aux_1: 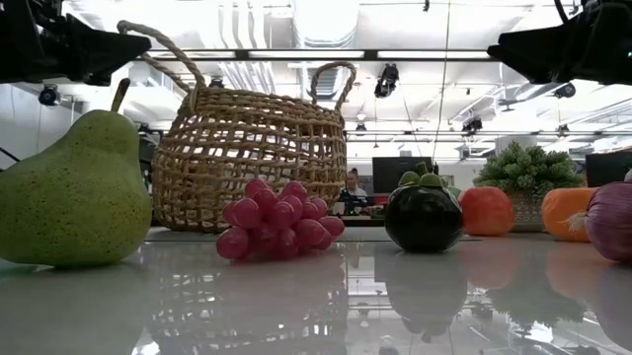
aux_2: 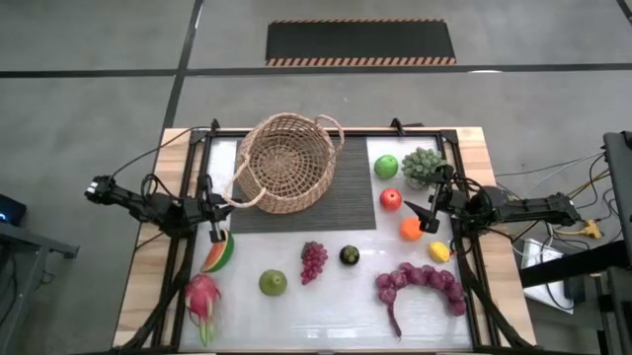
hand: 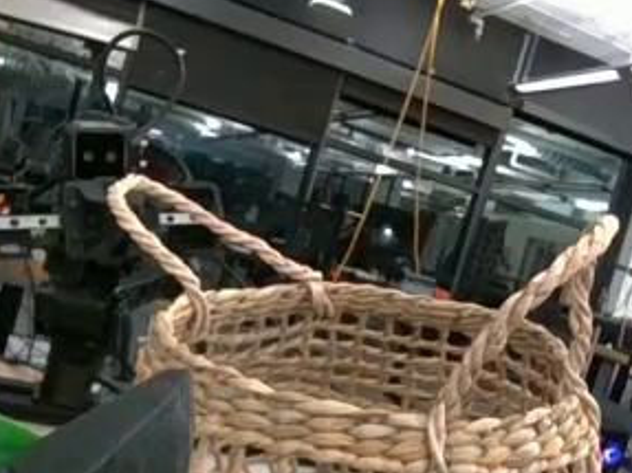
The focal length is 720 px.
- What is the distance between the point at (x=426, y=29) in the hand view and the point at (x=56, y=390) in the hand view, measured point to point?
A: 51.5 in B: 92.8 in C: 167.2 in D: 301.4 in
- C
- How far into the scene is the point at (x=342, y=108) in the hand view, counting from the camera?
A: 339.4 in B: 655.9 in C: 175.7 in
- C
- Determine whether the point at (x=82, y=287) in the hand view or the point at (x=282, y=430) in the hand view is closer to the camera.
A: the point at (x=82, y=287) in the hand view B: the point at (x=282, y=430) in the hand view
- B
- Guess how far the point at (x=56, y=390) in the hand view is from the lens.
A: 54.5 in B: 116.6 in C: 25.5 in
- C
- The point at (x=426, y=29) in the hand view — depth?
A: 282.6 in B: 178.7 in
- B
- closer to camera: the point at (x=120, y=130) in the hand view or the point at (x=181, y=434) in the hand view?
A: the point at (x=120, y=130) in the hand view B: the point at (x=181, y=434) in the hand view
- B
